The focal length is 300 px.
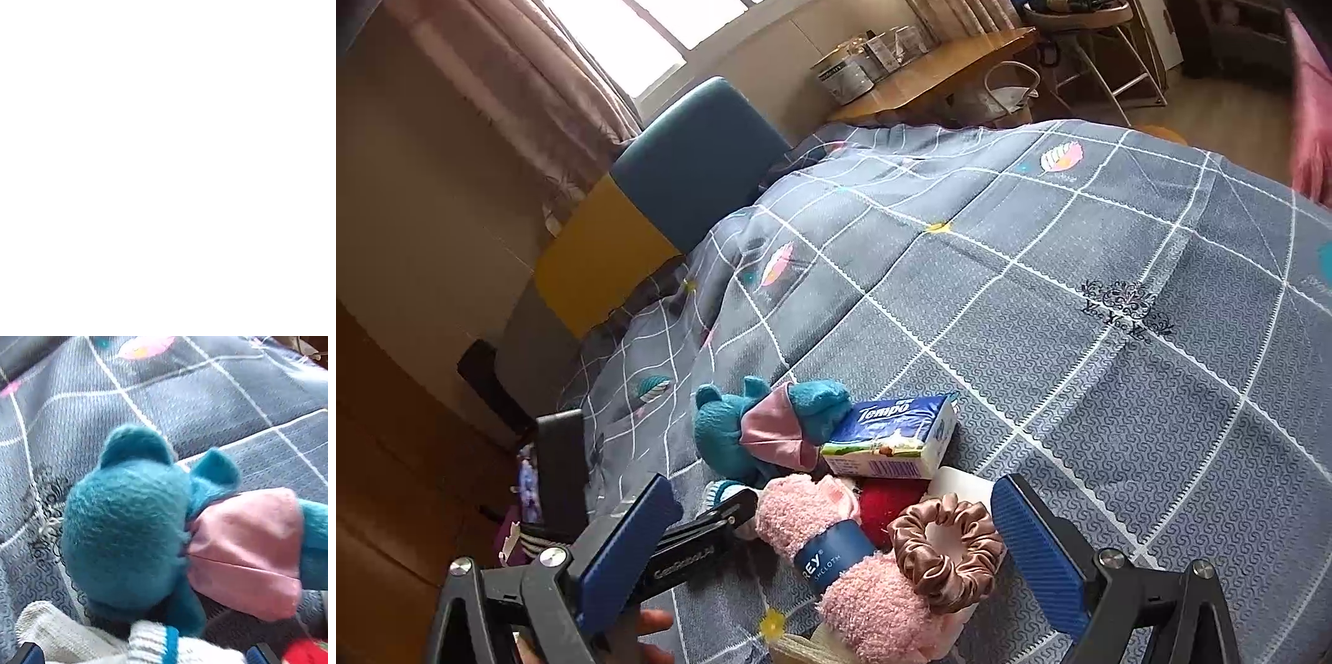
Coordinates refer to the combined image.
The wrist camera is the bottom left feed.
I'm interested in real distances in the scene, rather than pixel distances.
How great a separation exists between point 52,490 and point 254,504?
122mm

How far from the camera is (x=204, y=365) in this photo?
289mm

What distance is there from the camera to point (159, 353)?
29.3cm

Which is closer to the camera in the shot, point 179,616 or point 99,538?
point 99,538

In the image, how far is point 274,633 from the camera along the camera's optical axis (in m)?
0.143

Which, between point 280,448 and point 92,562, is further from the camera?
point 280,448

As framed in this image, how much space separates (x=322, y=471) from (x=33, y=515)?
22.8 centimetres

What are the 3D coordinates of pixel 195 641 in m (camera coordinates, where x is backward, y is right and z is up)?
(-0.103, 0.013, -0.053)

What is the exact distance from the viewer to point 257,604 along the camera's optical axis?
129 mm

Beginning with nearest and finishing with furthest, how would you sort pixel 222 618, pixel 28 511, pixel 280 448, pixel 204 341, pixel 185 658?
1. pixel 185 658
2. pixel 222 618
3. pixel 28 511
4. pixel 280 448
5. pixel 204 341

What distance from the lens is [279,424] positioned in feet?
0.845

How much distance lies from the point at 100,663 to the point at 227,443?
193 mm

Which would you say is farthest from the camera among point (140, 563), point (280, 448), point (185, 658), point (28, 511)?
point (280, 448)

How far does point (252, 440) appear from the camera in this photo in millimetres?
241

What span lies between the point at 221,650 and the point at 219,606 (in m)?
0.053

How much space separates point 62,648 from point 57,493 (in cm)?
10.1

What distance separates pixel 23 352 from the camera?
31.6 cm

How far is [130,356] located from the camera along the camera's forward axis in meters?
0.290

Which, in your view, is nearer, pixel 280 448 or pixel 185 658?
pixel 185 658

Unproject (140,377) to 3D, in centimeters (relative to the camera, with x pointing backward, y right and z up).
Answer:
(-27.6, -2.1, 12.3)

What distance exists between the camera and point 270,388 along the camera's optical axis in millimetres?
287

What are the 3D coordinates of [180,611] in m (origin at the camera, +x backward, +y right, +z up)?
(-0.136, 0.009, -0.054)

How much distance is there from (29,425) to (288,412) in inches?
9.49
